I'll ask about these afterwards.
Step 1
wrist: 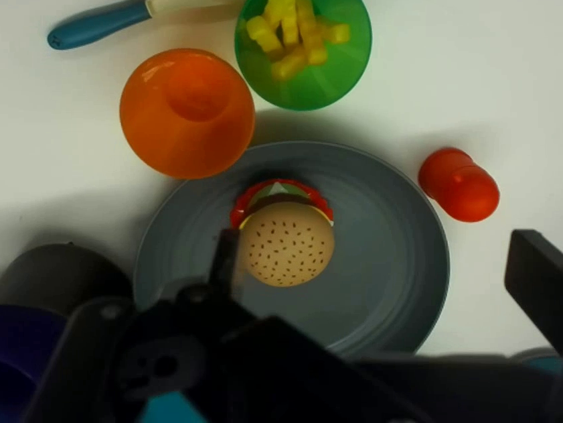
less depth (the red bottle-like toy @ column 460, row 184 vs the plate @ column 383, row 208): The red bottle-like toy.
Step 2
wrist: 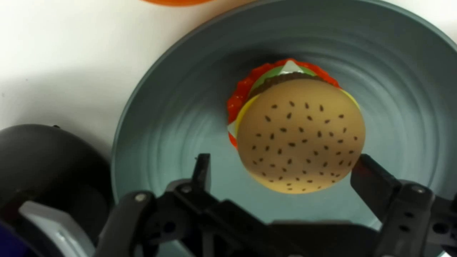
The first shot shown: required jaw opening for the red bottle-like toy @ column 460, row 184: 3.9 centimeters.
